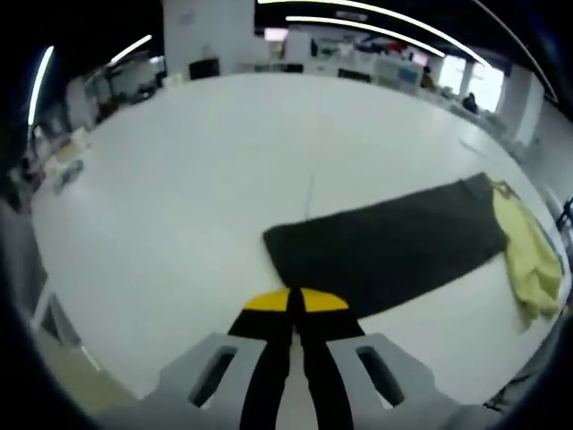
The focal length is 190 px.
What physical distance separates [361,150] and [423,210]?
12.7 cm

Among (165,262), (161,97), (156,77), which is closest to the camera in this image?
(165,262)

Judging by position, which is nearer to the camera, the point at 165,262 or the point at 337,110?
the point at 165,262

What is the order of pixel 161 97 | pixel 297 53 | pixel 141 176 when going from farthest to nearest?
pixel 297 53
pixel 161 97
pixel 141 176

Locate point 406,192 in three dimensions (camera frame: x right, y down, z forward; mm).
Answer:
(137, -21, 202)

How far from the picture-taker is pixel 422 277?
0.419ft

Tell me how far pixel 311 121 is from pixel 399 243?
0.872ft

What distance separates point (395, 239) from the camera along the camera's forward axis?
15.3 cm

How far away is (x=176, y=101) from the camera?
495 mm

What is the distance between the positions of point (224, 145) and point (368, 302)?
0.864 feet

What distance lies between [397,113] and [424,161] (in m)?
0.279

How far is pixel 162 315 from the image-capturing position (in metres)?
0.100

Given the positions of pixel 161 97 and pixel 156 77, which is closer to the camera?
pixel 161 97

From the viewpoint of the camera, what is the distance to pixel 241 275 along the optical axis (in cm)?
13.1

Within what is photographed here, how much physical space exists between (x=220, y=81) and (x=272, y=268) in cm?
92.3

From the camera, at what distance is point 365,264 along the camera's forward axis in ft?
0.449

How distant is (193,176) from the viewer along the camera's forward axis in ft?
0.681

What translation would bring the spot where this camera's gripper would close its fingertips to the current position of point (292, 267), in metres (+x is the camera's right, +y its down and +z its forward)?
(0.001, -0.008, 0.011)

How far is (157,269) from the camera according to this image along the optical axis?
0.125 m

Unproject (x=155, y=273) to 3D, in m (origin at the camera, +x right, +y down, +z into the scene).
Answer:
(-0.117, 0.054, 0.122)

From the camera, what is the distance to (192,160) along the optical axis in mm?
230

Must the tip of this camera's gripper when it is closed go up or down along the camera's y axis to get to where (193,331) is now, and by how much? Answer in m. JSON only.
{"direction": "down", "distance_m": 0.033}

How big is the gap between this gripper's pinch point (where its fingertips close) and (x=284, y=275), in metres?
0.009

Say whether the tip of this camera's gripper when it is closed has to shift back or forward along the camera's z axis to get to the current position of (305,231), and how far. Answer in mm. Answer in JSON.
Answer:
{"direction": "forward", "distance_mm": 33}

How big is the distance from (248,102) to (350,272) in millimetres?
445

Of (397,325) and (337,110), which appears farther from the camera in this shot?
(337,110)

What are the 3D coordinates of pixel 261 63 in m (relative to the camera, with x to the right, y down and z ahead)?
(-0.392, -1.777, 1.787)
